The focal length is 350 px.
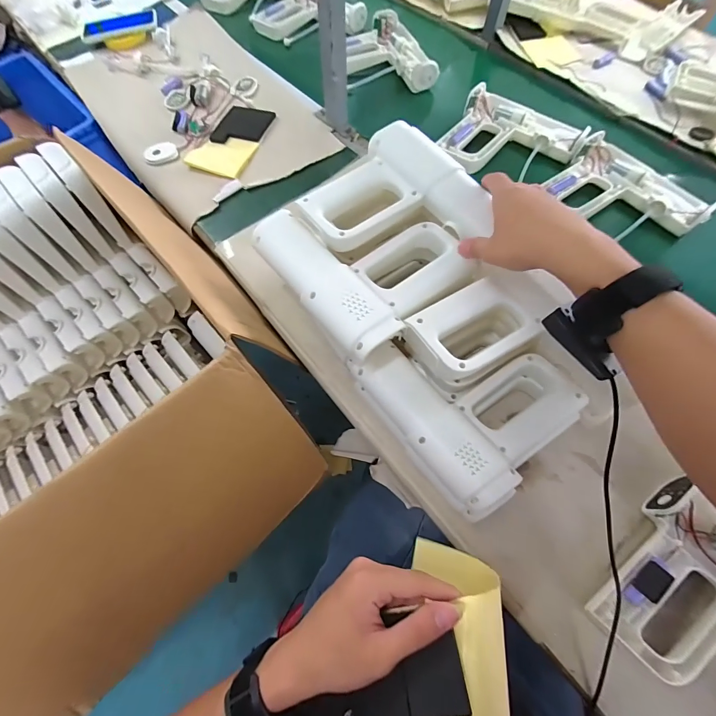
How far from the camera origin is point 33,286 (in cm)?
50.3

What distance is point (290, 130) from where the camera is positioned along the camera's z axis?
0.650 meters

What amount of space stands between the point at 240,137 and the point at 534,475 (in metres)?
0.727

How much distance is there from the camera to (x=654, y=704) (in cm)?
31.9

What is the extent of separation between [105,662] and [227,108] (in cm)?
87.8

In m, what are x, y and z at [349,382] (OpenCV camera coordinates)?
(-0.011, 0.031, 0.448)

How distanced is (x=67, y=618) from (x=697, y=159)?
1.106 m

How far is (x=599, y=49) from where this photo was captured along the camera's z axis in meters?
0.729

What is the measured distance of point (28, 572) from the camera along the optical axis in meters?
0.322

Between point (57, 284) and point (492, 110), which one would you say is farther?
point (492, 110)

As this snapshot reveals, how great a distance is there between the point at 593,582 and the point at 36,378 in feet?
2.378

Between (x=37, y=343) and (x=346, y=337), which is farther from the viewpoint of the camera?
(x=37, y=343)

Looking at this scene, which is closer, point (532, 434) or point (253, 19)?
point (532, 434)

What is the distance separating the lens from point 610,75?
69.3 centimetres

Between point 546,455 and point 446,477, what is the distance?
0.445 ft

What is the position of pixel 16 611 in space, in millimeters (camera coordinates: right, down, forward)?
(-321, 238, 331)

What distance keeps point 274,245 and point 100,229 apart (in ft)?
0.990

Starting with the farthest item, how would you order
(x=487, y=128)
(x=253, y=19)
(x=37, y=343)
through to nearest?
1. (x=253, y=19)
2. (x=487, y=128)
3. (x=37, y=343)

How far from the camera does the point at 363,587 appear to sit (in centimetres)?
26.6

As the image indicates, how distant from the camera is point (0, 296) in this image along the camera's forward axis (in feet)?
1.587

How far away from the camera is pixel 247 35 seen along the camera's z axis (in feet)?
2.800

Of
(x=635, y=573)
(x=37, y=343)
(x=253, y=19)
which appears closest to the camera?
(x=635, y=573)

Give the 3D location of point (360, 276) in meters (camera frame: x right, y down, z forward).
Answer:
(0.003, -0.091, 0.393)
